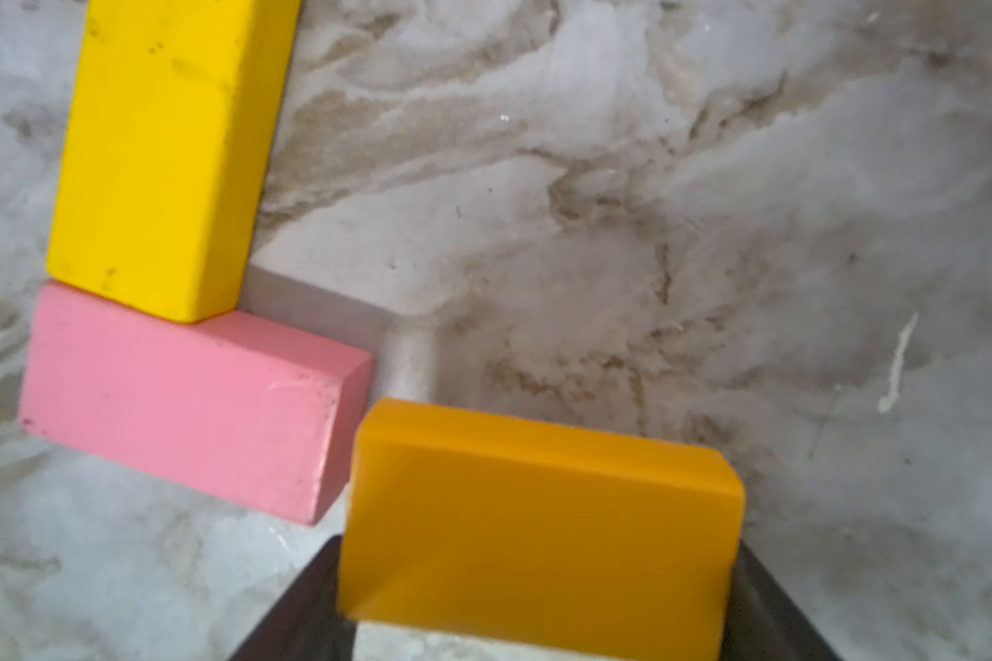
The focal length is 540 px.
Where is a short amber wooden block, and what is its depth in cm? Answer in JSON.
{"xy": [539, 526], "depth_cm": 7.8}
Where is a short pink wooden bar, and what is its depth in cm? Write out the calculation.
Position in the image: (176, 392)
Endpoints: (164, 478), (216, 317)
Size in pixels = √((216 − 164)² + (478 − 317)²) = 169 px
True size ≈ 2.9 cm
Depth = focal length × true size / size in pixels = 540 × 2.9 / 169 = 9.3 cm
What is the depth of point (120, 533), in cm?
11.9
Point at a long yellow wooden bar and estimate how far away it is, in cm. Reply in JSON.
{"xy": [194, 44], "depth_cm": 9.0}
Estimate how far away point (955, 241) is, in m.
0.096
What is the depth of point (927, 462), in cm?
10.0
